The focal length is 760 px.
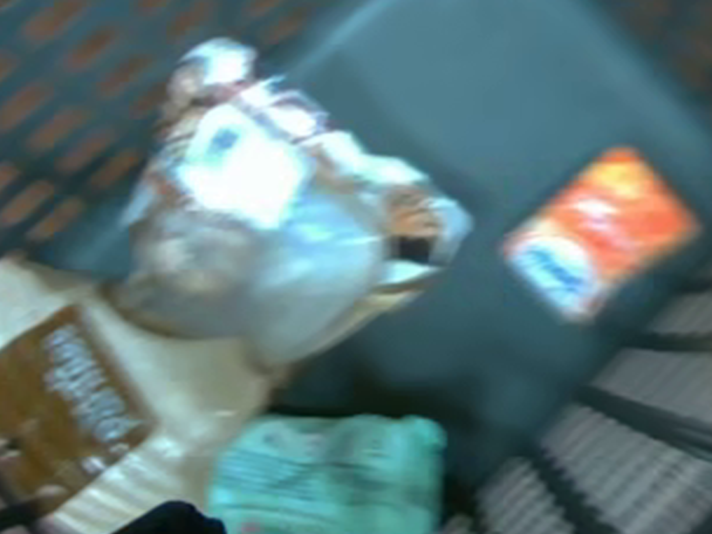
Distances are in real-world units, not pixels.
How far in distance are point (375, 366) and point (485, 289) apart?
0.07m

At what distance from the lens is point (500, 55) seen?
39.4cm

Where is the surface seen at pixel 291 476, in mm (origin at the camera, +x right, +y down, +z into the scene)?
(-26, 92, 342)

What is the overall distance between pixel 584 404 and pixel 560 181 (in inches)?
4.60

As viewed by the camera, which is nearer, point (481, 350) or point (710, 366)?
point (710, 366)

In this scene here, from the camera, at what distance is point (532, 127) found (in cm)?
38.3

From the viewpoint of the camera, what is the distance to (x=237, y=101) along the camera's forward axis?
35.2 centimetres

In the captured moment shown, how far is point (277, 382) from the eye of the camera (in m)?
0.35

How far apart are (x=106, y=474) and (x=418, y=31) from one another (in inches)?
10.19

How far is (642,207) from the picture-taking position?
338 mm

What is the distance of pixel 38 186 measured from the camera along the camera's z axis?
0.37 m

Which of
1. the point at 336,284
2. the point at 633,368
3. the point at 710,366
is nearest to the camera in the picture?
the point at 710,366

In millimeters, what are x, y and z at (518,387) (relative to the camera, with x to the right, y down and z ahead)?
(79, 58, 361)

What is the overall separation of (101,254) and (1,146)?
0.08 m

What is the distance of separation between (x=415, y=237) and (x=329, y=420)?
92 millimetres

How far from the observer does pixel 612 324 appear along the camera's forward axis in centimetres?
35.4

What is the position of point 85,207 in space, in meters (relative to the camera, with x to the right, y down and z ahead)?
(-0.127, -0.029, 0.399)

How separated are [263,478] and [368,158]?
15.4cm

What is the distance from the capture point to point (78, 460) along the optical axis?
13.60 inches

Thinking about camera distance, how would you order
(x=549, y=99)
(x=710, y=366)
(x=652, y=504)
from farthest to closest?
(x=549, y=99)
(x=710, y=366)
(x=652, y=504)

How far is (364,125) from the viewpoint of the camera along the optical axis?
400 millimetres

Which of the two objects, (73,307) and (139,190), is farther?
(139,190)

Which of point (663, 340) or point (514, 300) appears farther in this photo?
point (514, 300)
